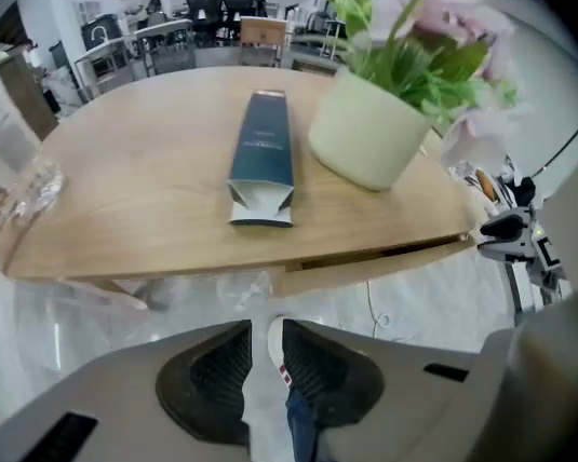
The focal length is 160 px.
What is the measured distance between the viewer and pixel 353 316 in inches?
21.57

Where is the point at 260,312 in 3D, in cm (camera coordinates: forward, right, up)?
(49.0, -8.8, -26.9)

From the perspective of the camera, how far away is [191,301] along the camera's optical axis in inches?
17.81

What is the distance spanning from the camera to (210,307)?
46.0cm

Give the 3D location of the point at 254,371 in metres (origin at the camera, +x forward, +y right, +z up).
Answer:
(0.392, -0.094, -0.438)

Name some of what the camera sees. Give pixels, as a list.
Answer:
- thin slat (376,257)

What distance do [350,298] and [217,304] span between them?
483mm

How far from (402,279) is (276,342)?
629mm

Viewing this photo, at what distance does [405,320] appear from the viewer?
0.587 m

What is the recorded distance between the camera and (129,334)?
32.7 centimetres

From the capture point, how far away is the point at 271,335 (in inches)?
17.10

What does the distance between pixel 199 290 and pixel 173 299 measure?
9.8 centimetres

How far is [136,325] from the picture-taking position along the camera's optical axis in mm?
354

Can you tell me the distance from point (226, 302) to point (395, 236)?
0.516 metres

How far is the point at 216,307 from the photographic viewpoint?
466mm
